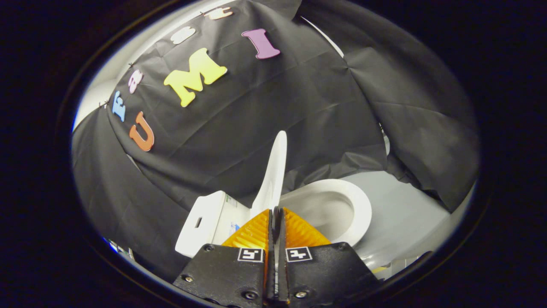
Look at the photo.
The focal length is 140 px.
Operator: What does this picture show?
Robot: A fisheye view from a gripper shows a white toilet in front of draped black cloth with colorful letters on it.
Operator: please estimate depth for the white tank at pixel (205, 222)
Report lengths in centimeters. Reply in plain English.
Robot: Around 39.9 centimetres.
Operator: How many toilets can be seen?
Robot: One toilet.
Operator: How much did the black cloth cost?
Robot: Can't tell from the photo.
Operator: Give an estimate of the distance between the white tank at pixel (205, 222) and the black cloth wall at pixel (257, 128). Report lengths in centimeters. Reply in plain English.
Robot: Roughly 71.1 centimetres.
